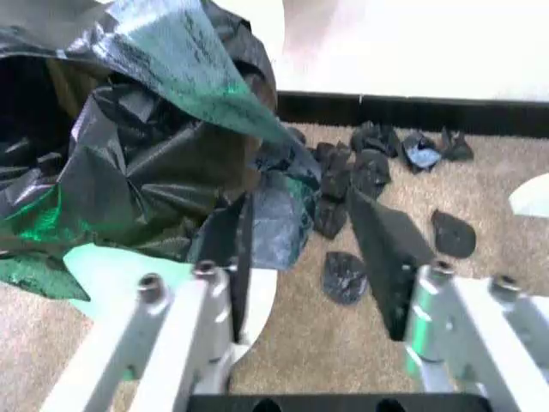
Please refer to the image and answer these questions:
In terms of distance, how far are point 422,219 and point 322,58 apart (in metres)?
0.261

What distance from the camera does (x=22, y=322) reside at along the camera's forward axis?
401 millimetres

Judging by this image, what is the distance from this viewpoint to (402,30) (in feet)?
1.414

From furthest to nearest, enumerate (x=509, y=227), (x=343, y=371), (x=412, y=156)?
(x=412, y=156) → (x=509, y=227) → (x=343, y=371)

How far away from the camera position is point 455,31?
0.415 metres

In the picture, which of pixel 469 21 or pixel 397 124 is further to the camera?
pixel 397 124

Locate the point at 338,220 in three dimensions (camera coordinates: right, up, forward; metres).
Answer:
(0.105, -0.014, 0.430)

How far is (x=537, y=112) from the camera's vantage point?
0.454 m

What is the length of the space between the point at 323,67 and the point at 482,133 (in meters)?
0.297

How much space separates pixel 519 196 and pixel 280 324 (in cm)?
37.4

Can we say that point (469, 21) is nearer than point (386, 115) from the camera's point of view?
Yes

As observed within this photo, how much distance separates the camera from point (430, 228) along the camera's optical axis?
40.7 centimetres

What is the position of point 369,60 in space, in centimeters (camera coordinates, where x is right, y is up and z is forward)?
(16.8, 18.8, 47.0)

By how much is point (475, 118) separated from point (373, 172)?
20.0 centimetres

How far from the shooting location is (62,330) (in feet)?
1.274

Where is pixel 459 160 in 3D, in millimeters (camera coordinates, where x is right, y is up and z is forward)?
(321, 61, 467)

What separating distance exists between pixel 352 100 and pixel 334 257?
0.791 feet

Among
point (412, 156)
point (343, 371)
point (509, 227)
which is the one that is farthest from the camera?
point (412, 156)

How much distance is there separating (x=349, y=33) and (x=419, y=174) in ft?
0.690

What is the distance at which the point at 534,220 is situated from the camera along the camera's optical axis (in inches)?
15.58

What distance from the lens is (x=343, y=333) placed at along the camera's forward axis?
0.349 metres

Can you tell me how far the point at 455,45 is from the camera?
42.5 centimetres
